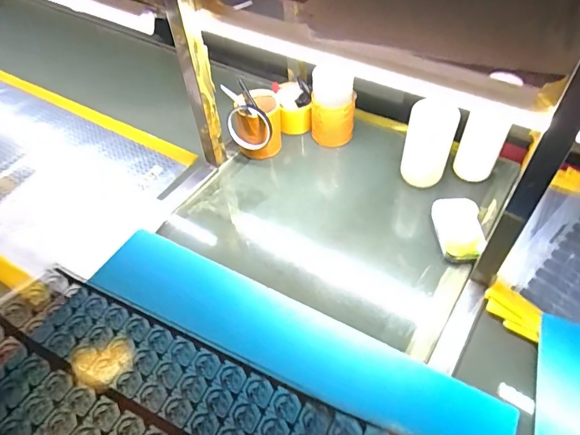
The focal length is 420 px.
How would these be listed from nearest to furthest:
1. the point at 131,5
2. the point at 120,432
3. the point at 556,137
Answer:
1. the point at 556,137
2. the point at 120,432
3. the point at 131,5

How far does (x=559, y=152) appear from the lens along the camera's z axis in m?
0.424

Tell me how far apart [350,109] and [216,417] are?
0.547 m

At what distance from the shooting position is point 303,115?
0.810m

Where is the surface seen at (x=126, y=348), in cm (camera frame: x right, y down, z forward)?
(-21.8, 17.4, 56.6)

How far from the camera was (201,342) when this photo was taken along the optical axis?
566mm

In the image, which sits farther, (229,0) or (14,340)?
(229,0)

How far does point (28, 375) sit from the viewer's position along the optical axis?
531 mm

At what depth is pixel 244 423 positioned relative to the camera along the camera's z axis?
0.504 meters

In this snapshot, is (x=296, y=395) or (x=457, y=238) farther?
(x=457, y=238)

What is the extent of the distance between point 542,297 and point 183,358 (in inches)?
19.53

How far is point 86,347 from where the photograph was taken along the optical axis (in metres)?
0.565

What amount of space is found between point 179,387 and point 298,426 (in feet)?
0.511

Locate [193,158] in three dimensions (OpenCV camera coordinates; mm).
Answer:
(-178, -108, 784)

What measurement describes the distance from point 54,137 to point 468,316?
0.815 meters

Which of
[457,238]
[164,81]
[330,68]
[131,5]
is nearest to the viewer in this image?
[131,5]

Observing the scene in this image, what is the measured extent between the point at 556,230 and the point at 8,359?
798 mm

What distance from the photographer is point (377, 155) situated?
810 millimetres

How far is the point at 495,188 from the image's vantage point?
2.371 feet

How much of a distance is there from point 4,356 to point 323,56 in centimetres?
68.2

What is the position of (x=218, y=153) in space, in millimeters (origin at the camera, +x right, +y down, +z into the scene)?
(-128, -115, 758)

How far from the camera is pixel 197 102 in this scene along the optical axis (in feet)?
3.323

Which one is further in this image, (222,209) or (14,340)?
(222,209)
